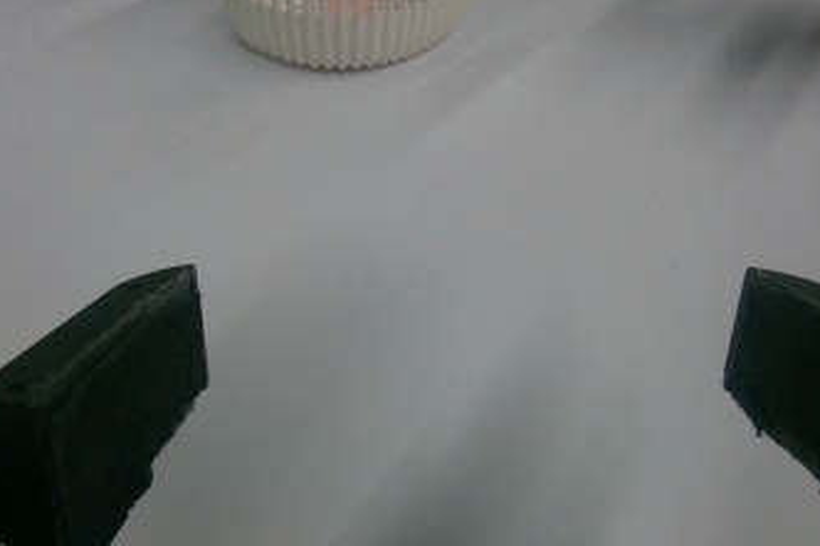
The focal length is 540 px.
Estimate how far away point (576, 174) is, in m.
0.246
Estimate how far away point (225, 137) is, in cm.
24.6
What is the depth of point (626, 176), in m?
0.247
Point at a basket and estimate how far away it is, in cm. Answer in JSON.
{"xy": [327, 8], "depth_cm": 24.7}
